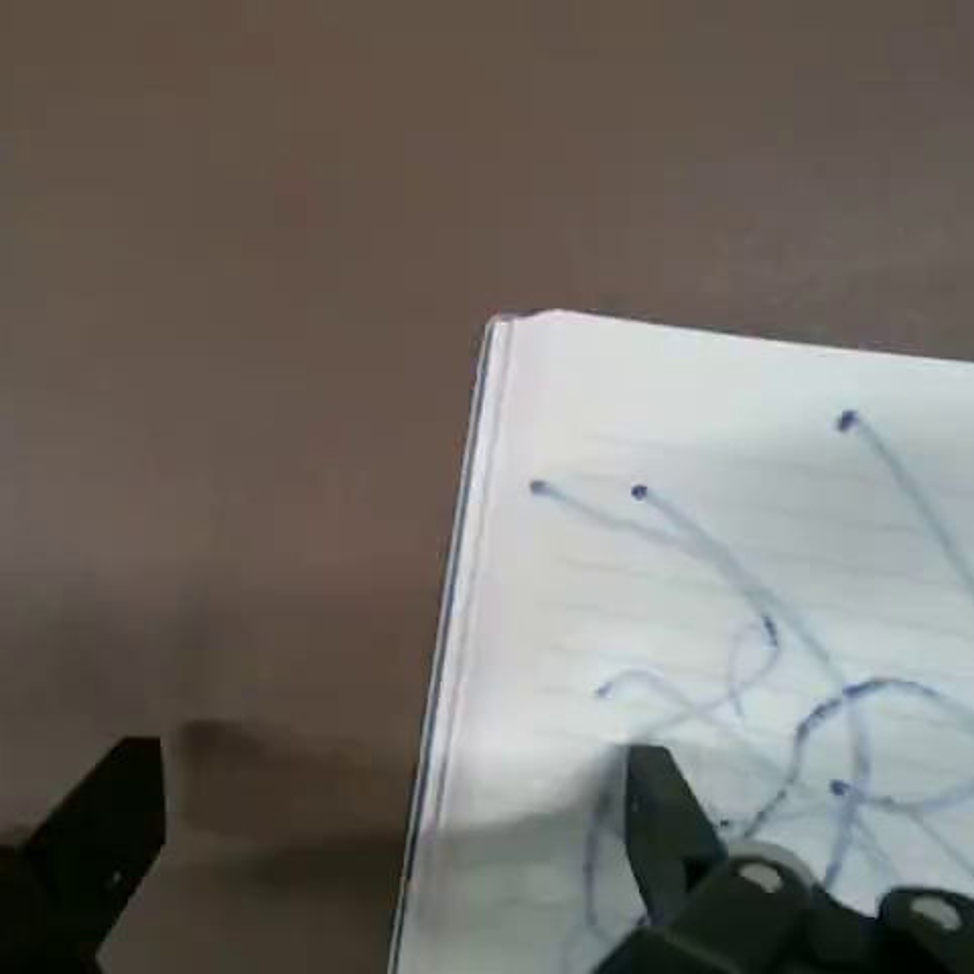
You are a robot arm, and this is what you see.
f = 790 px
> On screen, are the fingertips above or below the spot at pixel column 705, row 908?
above
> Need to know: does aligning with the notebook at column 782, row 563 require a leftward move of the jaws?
no
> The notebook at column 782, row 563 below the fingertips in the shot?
no
